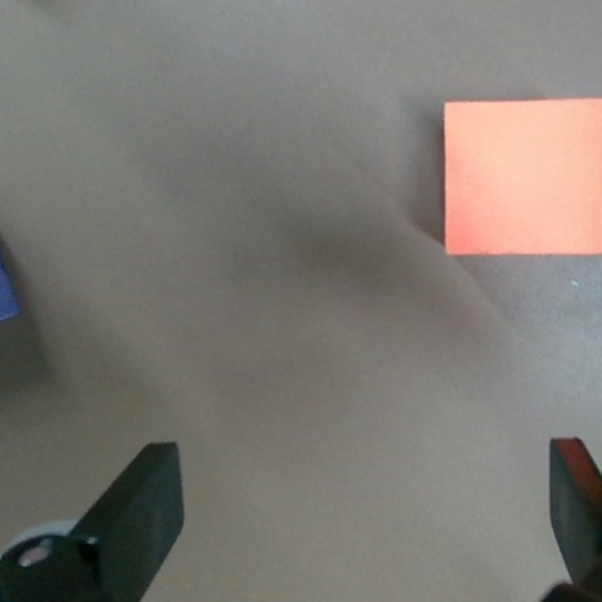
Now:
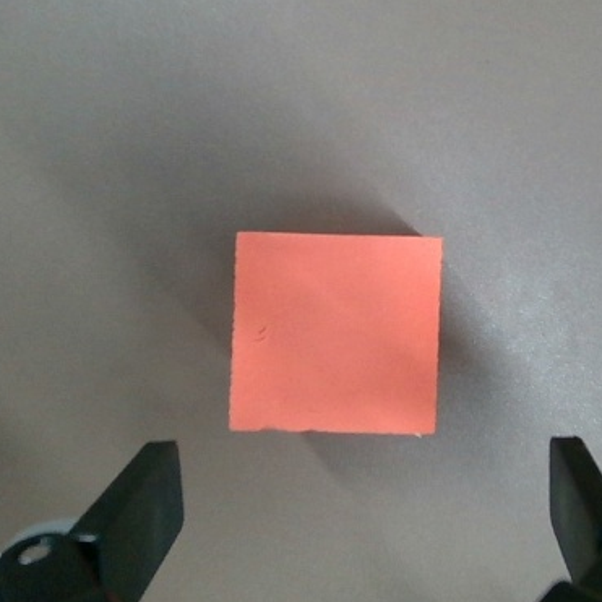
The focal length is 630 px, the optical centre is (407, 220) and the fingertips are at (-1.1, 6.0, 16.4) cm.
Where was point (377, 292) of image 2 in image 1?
[556, 143]
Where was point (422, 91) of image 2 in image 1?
out of view
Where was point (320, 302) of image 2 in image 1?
[511, 153]
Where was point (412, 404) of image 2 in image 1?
[588, 230]
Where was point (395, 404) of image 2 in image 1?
[574, 230]
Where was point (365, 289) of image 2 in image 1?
[547, 141]
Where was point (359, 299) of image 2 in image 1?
[542, 149]
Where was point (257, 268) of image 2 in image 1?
[461, 129]
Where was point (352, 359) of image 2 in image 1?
[539, 196]
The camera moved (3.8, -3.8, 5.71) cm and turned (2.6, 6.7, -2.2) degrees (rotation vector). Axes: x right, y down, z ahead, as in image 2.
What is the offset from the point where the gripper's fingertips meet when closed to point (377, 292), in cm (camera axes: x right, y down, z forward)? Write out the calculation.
Match in image 1: (556, 143)
Lens distortion: small
With the camera's turn undone = (556, 143) rotated by (-2.6, -6.7, 2.2) degrees = (482, 177)
Shift in y = 177 − 292 = -115 px
Pixels from centre = 177 − 220 = -43 px
Depth = (focal length × move down − pixels from centre × move ahead) / shift = (630 × (-3.8) − (-43) × 5.71) / (-115) = (-2394 − (-245.53)) / (-115) = -2148.47 / (-115) = 18.7 cm
Right of the camera = (x − centre x) × depth / focal length = (377 − 407) × 18.7 / 630 = -0.9 cm
Down from the camera = (y − centre y) × depth / focal length = (292 − 220) × 18.7 / 630 = 2.1 cm
From the fingertips = (right, down, depth) − fingertips = (-0.9, 2.1, 18.7) − (-1.1, 6.0, 16.4) = (0.2, -3.9, 2.3) cm
Would closing now pinch that exact spot? no
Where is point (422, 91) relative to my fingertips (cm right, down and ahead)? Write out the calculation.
Match in image 1: out of view, so can't triangulate
Estimated depth ≈ 24.8 cm
Right of the camera = (x − centre x) × depth / focal length = (422 − 407) × 24.8 / 630 = 0.6 cm
Down from the camera = (y − centre y) × depth / focal length = (91 − 220) × 24.8 / 630 = -5.1 cm
From the fingertips = (right, down, depth) − fingertips = (0.6, -5.1, 24.8) − (-1.1, 6.0, 16.4) = (1.7, -11.1, 8.4) cm
Would closing now pinch that exact spot? no
